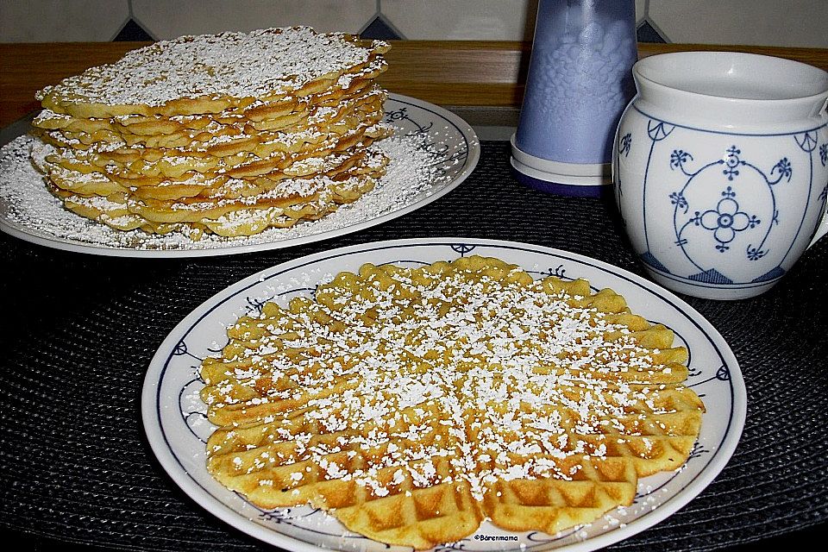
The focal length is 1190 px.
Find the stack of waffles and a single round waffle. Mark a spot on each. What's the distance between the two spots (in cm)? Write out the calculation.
Stack of waffles: at (218, 133), depth ≈ 53.4 cm
Single round waffle: at (216, 73), depth ≈ 57.6 cm
Gap in the image plane ≈ 3.5 cm
Depth gap = 57.6 - 53.4 = 4.2 cm
Straight-line distance = √(gap in the image plane² + depth gap²) = √(3.5² + 4.2²) = 5.5 cm
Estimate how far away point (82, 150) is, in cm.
55.7
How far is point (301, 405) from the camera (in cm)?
43.0
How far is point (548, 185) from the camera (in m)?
0.580
